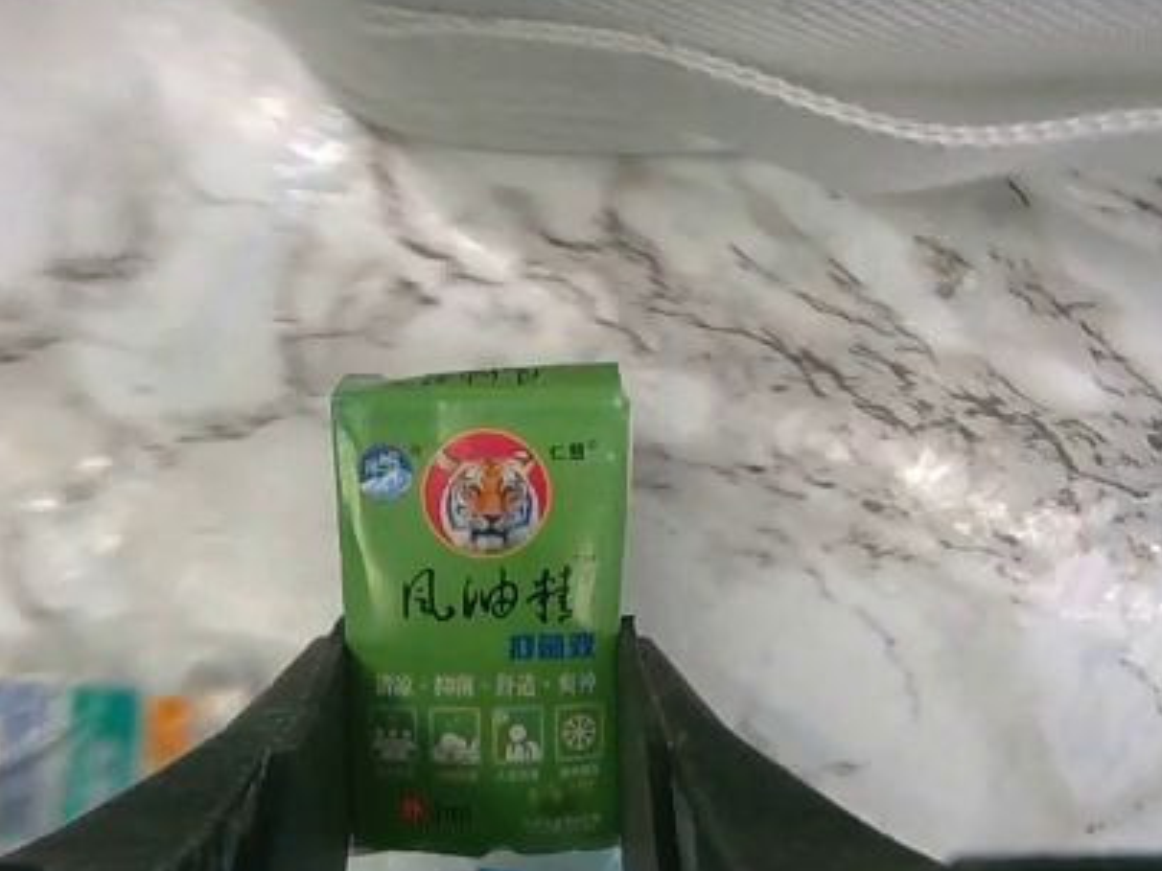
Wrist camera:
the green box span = 5.7 cm
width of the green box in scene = 3.2 cm
